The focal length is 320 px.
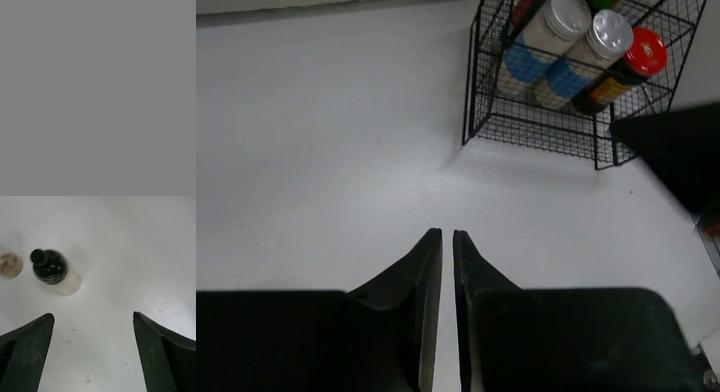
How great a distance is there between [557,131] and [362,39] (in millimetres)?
346

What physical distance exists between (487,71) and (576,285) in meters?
0.366

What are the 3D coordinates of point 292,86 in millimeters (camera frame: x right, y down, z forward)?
(-232, -159, 439)

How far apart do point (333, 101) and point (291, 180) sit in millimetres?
127

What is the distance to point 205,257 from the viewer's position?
37.0 centimetres

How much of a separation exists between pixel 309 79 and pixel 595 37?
0.378m

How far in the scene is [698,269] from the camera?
57.6 cm

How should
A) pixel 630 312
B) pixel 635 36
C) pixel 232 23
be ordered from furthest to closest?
1. pixel 232 23
2. pixel 635 36
3. pixel 630 312

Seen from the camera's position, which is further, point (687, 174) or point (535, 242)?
point (535, 242)

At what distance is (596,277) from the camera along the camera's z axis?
51.1 cm

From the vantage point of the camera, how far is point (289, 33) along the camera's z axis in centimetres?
45.3

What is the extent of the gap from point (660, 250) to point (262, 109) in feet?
2.186

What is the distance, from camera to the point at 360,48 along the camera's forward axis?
0.479 metres

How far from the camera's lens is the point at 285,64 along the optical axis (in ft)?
1.451

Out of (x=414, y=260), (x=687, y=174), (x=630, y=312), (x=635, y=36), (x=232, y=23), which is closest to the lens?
(x=630, y=312)

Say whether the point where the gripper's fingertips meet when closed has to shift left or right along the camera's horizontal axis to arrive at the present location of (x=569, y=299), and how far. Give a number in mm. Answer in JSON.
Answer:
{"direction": "right", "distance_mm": 17}

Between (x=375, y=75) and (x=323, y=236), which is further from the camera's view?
(x=375, y=75)

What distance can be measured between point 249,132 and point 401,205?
217 mm

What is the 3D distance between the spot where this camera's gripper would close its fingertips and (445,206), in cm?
31.7

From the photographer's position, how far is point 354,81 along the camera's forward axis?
46.5cm

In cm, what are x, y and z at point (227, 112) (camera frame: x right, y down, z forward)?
(-30.0, -11.4, 40.9)

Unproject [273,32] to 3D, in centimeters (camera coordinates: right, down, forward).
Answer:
(-26.4, -23.8, 44.7)

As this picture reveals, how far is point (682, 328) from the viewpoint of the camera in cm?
53.7

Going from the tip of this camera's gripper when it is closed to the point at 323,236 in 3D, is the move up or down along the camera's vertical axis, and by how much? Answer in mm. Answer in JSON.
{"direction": "down", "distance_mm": 30}

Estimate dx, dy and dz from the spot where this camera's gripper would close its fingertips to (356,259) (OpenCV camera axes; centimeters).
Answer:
(-13.0, 6.0, 26.7)

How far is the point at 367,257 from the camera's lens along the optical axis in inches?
16.55

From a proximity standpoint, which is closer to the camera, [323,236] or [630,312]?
[630,312]
